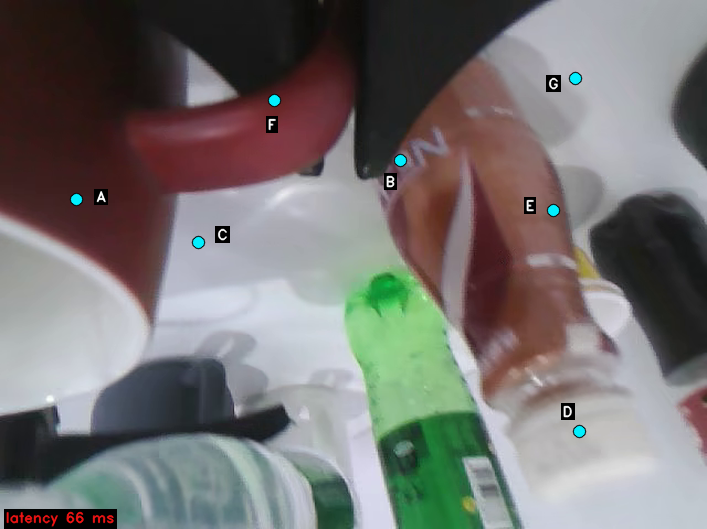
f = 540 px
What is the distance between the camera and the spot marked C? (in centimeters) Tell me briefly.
The spot marked C sits about 26.2 cm away.

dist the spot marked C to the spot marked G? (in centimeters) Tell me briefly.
roughly 18.4 cm

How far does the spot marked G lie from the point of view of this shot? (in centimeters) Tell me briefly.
Somewhere near 23.1 cm.

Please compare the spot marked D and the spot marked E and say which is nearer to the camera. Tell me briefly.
Should be the spot marked D.

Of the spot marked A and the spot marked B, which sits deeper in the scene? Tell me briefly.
I'd go with the spot marked B.

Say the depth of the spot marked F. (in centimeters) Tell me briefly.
7.2 cm, roughly.

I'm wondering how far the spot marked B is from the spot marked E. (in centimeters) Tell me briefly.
I get 4.7 cm.

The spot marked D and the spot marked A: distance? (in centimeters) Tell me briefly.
Close to 11.0 cm.

